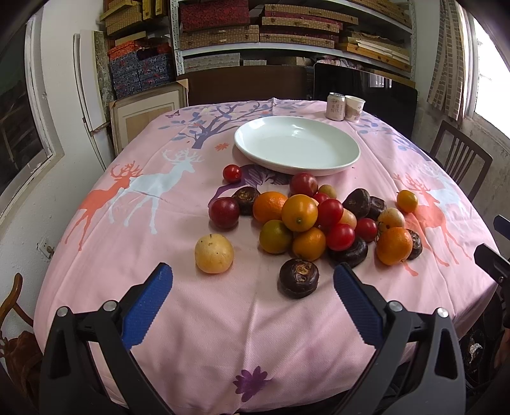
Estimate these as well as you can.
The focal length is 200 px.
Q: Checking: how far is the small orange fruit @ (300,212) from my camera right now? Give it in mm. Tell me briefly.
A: The small orange fruit @ (300,212) sits 178 millimeters from the camera.
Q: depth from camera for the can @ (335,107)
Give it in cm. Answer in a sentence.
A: Looking through the camera, the can @ (335,107) is about 53.6 centimeters away.
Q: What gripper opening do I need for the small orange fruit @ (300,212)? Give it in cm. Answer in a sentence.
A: The physical width of the small orange fruit @ (300,212) comes out to 3.5 centimeters.
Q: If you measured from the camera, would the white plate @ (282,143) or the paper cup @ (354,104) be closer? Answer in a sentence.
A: Between the white plate @ (282,143) and the paper cup @ (354,104), the lens is nearest to the white plate.
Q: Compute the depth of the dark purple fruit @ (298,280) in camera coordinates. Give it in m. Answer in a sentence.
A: The distance from the camera to the dark purple fruit @ (298,280) is 0.168 meters.
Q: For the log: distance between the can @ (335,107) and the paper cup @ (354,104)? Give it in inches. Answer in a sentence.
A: The can @ (335,107) and the paper cup @ (354,104) sit about 2.8 inches from each other.
